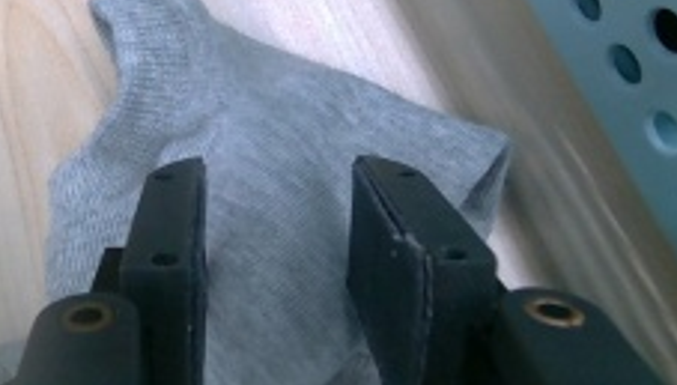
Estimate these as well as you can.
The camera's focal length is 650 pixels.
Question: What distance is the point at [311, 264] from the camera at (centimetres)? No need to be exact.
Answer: around 12 centimetres

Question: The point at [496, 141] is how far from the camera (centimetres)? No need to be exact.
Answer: around 13 centimetres

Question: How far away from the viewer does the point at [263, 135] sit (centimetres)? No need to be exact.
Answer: around 13 centimetres

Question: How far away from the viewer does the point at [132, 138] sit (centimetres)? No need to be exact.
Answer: around 13 centimetres

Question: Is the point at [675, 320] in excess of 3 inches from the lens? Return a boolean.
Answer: true

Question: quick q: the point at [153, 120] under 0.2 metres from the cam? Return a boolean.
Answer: true

